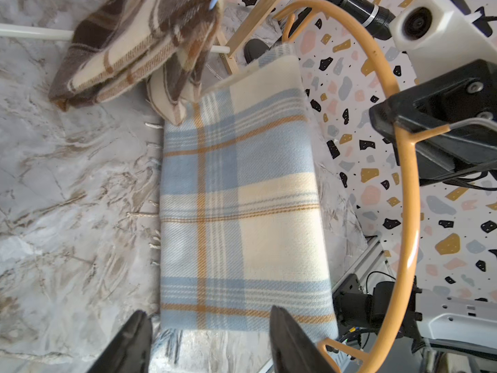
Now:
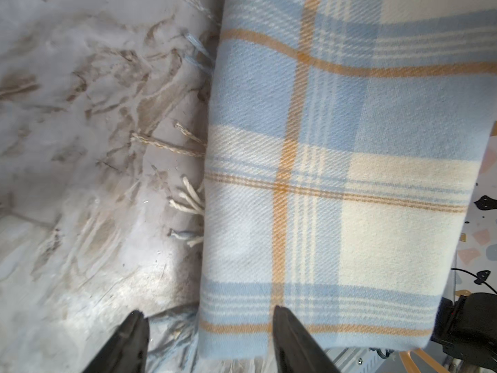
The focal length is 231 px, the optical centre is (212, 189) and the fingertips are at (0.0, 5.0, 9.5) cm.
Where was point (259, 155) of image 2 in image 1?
[185, 205]
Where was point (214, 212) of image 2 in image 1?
[162, 238]
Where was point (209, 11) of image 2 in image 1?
[162, 147]
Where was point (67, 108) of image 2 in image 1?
[99, 203]
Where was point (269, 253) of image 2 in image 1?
[195, 259]
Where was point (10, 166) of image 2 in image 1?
[73, 233]
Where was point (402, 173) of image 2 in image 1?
[265, 191]
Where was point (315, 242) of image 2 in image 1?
[225, 250]
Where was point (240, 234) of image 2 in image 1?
[176, 248]
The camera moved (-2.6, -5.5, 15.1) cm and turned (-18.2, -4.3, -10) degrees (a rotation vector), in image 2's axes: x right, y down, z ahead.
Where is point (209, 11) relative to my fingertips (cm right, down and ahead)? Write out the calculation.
Match in image 1: (162, 147)
Lens distortion: small, but non-square pixels can throw off triangulation
Depth by eye ≈ 17.4 cm
Right of the camera ≈ -0.2 cm
Down from the camera ≈ -12.5 cm
From the fingertips = (right, down, depth) - fingertips = (-0.2, -12.5, 17.4) - (0.0, 5.0, 9.5) = (-0.2, -17.5, 7.9) cm
Is that point where the fingertips would close? no
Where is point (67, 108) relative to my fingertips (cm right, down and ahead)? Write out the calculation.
Match in image 1: (99, 203)
Lens distortion: small
Without the rotation = (99, 203) rotated by (18.2, 4.3, 10) degrees = (121, 110)
Shift in x = 121 - 67 = 54 px
Pixels from centre = 121 - 212 = -91 px
Depth = (focal length * move right - pixels from centre * move ahead) / shift = (231 * (-2.6) - (-91) * 15.1) / 54 = (-600.6 - (-1374.1)) / 54 = 773.5 / 54 = 14.3 cm
Right of the camera ≈ -9.0 cm
Down from the camera ≈ -4.6 cm
From the fingertips = (right, down, depth) - fingertips = (-9.0, -4.6, 14.3) - (0.0, 5.0, 9.5) = (-9.0, -9.6, 4.8) cm
Is that point where the fingertips would close? no
